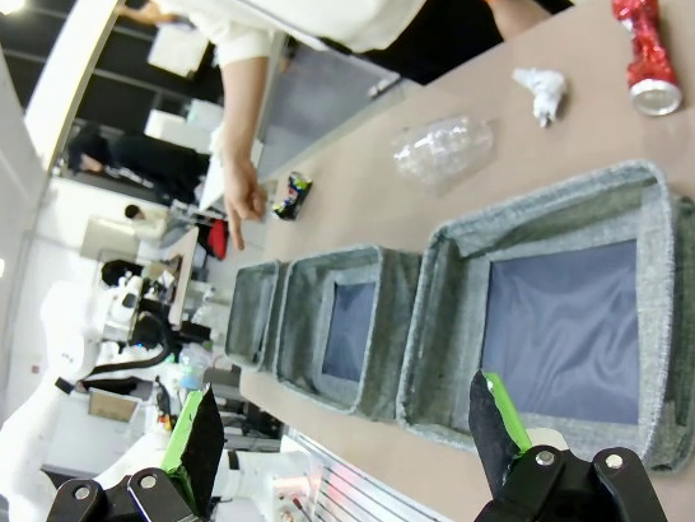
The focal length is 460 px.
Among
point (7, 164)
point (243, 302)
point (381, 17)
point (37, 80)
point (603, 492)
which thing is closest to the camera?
point (603, 492)

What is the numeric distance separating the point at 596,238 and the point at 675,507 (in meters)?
0.241

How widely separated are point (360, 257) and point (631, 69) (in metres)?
0.454

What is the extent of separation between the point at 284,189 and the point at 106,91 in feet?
12.584

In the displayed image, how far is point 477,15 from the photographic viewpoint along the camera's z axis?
2.243 feet

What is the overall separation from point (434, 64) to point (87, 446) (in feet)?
13.323

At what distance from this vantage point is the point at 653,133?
0.354m

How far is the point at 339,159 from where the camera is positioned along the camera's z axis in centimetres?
94.7

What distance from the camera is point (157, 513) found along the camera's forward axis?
0.267 ft

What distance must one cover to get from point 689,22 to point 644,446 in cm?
38.1

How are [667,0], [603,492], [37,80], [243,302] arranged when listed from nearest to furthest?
[603,492] < [667,0] < [243,302] < [37,80]

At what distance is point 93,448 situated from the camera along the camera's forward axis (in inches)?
134.39

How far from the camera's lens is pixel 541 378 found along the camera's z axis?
15.87 inches

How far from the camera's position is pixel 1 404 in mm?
3771

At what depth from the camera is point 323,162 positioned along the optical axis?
1.017 meters

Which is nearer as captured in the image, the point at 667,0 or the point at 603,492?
the point at 603,492

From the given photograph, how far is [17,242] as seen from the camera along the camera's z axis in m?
3.834

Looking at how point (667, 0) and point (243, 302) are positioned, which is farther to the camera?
point (243, 302)

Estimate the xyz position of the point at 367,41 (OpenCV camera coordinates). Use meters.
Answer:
(0.036, -0.369, 0.727)

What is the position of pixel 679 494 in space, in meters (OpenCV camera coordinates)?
(0.252, 0.173, 0.255)

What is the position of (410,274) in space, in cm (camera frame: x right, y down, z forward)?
(7.9, 1.7, 58.5)

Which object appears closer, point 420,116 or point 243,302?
point 420,116

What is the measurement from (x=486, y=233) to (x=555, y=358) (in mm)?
141
